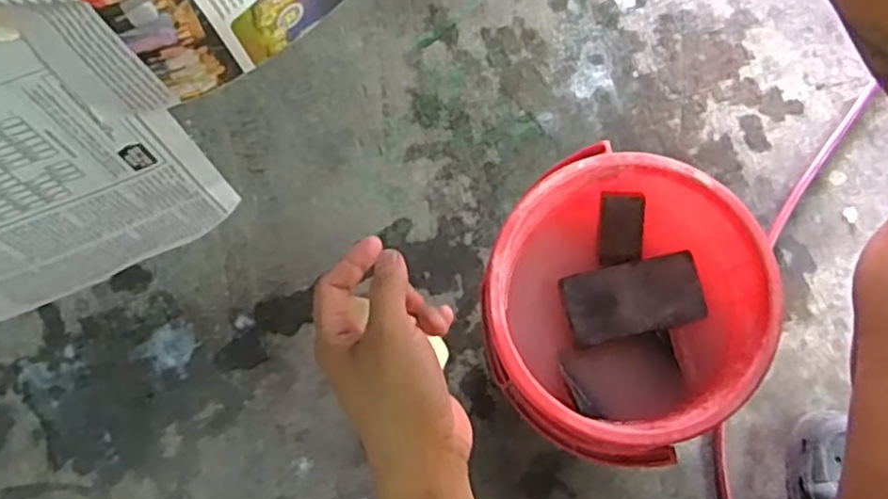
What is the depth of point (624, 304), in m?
0.649
